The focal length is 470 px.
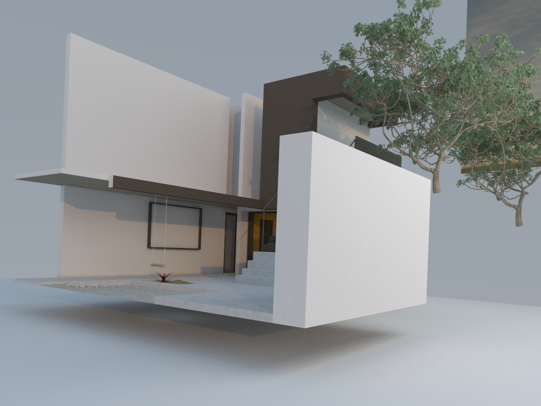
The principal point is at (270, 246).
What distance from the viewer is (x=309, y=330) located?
9169 mm

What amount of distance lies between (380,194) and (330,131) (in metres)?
7.15

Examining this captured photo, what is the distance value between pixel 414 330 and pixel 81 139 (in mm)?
8893

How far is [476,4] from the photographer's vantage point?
2207cm

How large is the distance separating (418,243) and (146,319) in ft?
18.5

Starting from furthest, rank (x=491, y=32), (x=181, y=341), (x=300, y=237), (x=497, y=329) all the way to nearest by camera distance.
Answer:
(x=491, y=32), (x=497, y=329), (x=181, y=341), (x=300, y=237)

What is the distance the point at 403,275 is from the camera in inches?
314

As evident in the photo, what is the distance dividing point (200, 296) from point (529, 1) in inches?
838

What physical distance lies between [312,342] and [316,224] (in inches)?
116

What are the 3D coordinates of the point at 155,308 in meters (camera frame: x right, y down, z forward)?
(-2.78, 1.50, 11.30)

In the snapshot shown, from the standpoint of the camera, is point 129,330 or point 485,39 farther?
point 485,39

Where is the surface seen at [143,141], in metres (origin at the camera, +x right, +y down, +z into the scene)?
(-3.48, -2.90, 12.79)

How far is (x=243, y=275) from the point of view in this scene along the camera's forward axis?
10705 millimetres

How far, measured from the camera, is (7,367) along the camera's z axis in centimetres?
569

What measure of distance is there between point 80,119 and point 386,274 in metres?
8.33

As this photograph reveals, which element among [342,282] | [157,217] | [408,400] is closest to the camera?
[408,400]

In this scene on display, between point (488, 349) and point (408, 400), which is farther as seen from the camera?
point (488, 349)

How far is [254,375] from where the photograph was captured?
5.79m

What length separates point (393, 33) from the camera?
28.3 ft

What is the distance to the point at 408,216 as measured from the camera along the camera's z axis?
8075 millimetres

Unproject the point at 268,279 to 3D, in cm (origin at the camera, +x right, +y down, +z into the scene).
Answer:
(-5, 71, 1006)

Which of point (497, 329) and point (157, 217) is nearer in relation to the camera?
point (497, 329)

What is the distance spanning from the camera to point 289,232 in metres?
5.74
